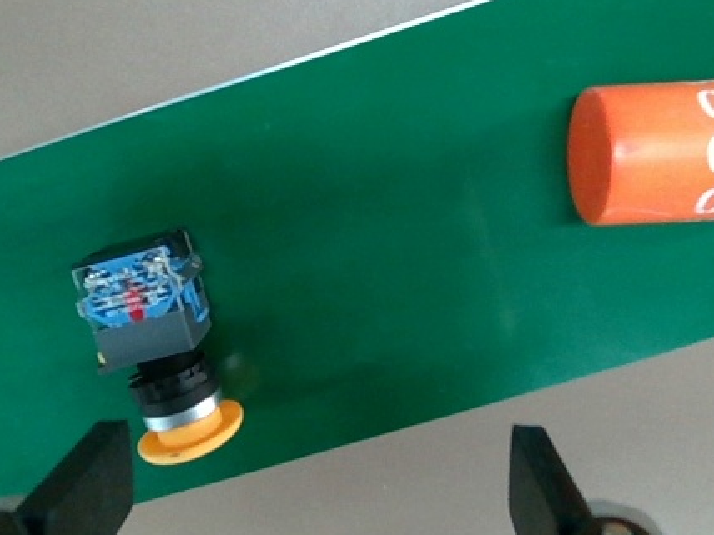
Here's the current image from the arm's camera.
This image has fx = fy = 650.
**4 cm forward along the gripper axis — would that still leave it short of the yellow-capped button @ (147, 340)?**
yes

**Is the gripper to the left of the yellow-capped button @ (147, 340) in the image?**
no

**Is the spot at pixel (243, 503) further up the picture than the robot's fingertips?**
no

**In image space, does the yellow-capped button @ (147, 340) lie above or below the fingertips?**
above

